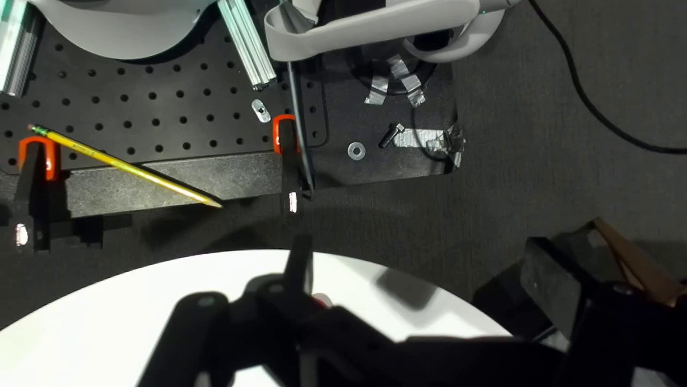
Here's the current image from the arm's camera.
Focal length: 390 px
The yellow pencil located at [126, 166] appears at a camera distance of 43.2 cm.
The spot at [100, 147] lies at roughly 43.4 cm from the camera.
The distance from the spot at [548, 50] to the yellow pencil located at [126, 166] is 132.3 cm.
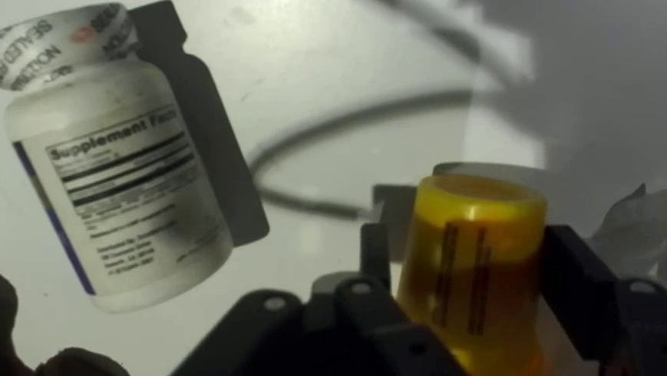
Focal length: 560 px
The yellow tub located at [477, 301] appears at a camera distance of 15.1 cm.
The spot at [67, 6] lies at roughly 18.7 cm from the camera.
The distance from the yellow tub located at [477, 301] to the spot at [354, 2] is 9.6 cm.
